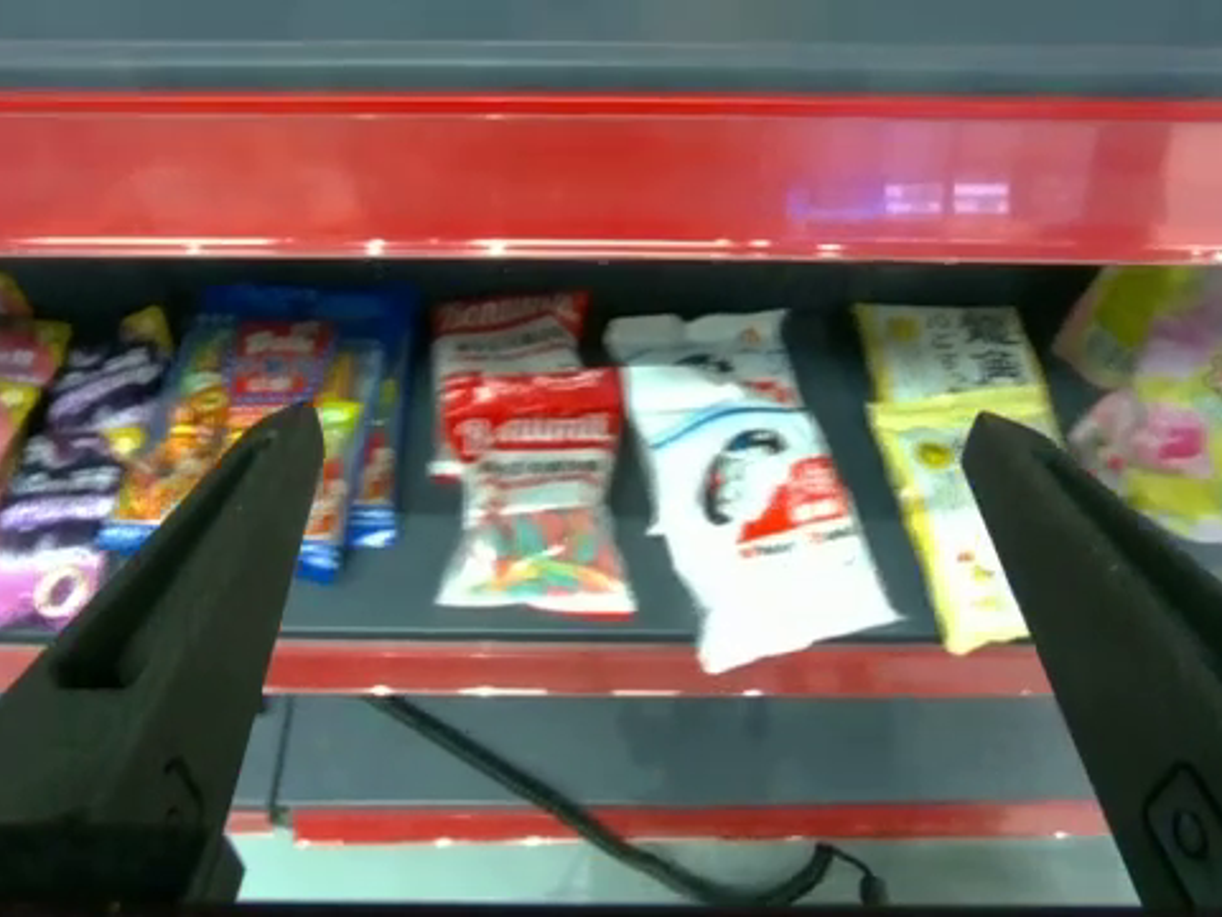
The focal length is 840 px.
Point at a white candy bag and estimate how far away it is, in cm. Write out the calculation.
Location: (749, 497)
Endpoints: (653, 504), (825, 447)
Apparent span = √((825 - 653)² + (504 - 447)²) = 181 px
Real span ≈ 11.8 cm
Depth = focal length × real span / apparent span = 840 × 11.8 / 181 = 54.8 cm
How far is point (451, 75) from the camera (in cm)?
20.2
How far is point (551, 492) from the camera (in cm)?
56.5
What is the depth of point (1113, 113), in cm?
19.8
